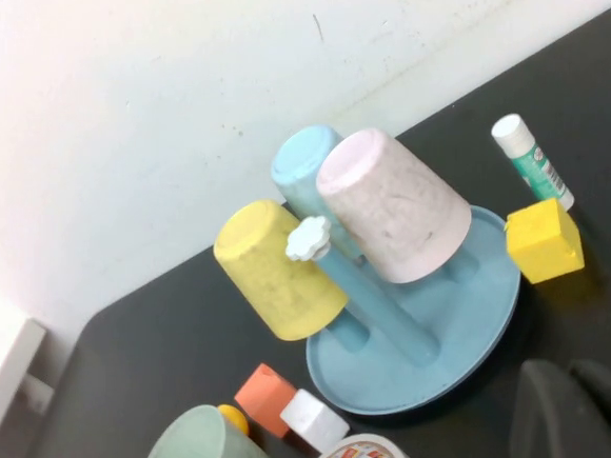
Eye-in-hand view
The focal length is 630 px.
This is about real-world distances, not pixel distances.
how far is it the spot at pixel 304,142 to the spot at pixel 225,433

19.0 cm

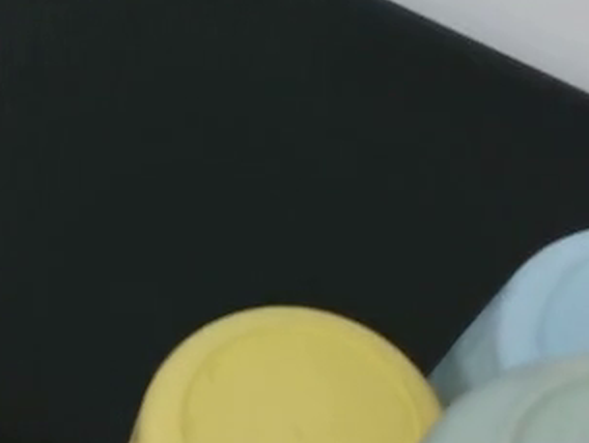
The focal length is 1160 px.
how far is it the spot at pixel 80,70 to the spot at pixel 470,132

14.6 cm

